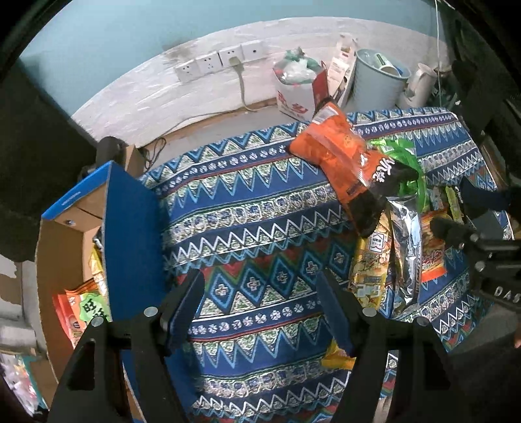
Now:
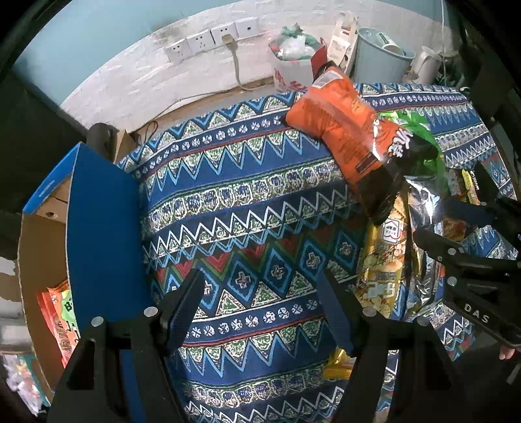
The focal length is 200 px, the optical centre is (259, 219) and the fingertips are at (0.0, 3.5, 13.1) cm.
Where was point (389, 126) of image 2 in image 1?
[374, 157]
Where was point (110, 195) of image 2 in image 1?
[137, 209]
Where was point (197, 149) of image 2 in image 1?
[214, 172]
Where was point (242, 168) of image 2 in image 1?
[253, 191]
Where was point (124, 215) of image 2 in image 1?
[147, 227]
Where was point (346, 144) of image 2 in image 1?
[339, 172]
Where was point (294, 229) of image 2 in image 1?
[296, 242]
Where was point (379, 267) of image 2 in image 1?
[366, 272]
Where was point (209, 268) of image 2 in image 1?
[225, 274]
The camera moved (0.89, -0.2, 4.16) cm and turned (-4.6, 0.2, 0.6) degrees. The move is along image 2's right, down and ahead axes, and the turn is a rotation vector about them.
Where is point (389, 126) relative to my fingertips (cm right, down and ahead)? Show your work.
In image 1: (374, 157)
Lens distortion: too large to triangulate
Depth by eye ≈ 12.6 cm
Right of the camera ≈ 10.7 cm
Down from the camera ≈ -7.6 cm
From the fingertips = (right, down, depth) - fingertips = (10.7, -7.6, 12.6) - (0.0, 3.5, 13.1) = (10.7, -11.1, -0.5) cm
Between the fingers? no
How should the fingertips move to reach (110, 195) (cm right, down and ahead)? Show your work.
In image 1: (137, 209)
Lens distortion: too large to triangulate
Depth by eye ≈ 17.3 cm
Right of the camera ≈ -16.2 cm
Down from the camera ≈ -2.6 cm
From the fingertips = (right, down, depth) - fingertips = (-16.2, -2.6, 17.3) - (0.0, 3.5, 13.1) = (-16.2, -6.1, 4.2) cm
Between the fingers? no
